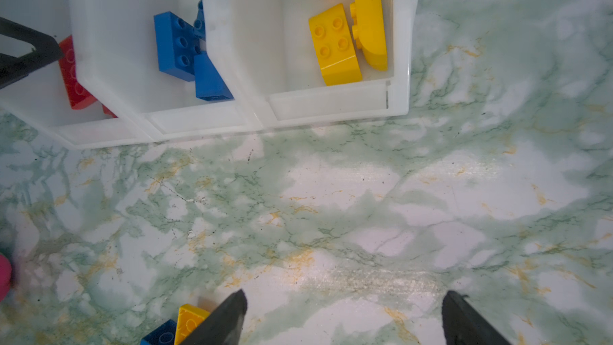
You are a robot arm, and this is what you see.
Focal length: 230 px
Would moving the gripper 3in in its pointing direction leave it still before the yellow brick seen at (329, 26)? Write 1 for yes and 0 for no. 1
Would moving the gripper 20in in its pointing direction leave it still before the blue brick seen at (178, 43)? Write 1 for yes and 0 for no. 0
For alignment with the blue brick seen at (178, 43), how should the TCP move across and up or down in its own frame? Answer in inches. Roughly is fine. Left: 6in / up: 4in
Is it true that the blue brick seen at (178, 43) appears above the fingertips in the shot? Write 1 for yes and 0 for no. 1
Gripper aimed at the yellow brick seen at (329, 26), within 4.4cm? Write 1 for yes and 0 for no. 0
